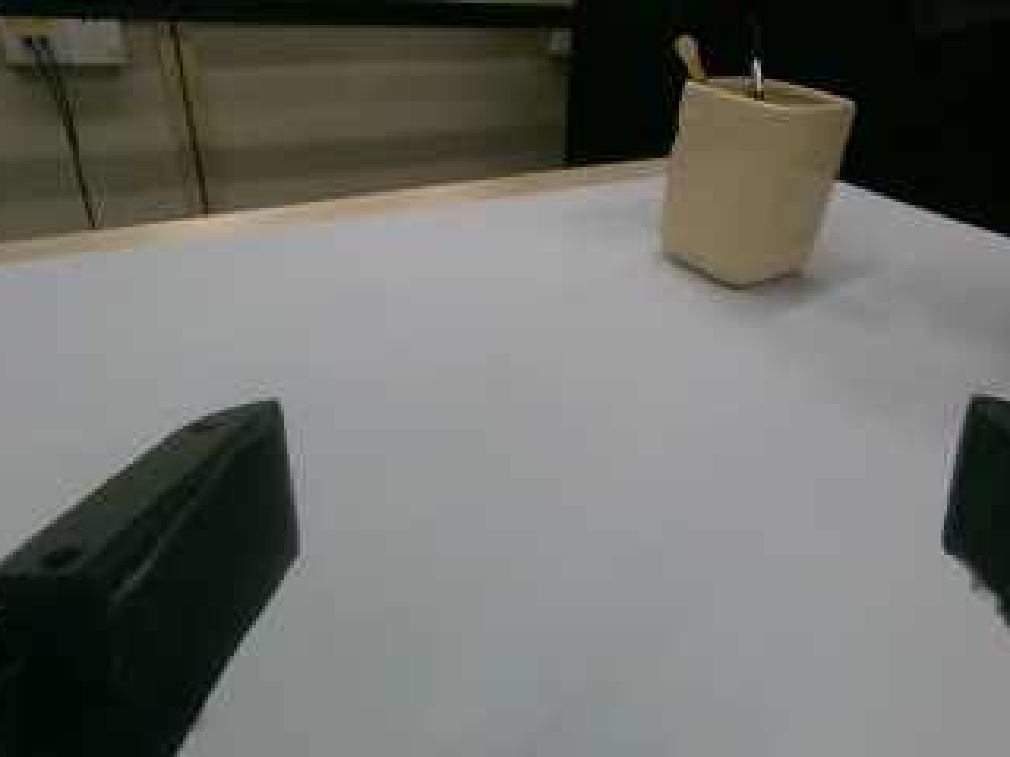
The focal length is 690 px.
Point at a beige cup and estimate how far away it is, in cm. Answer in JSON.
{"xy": [755, 159], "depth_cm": 38.4}
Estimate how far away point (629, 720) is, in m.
0.184
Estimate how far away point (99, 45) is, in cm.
119.8
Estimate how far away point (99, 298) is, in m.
0.348
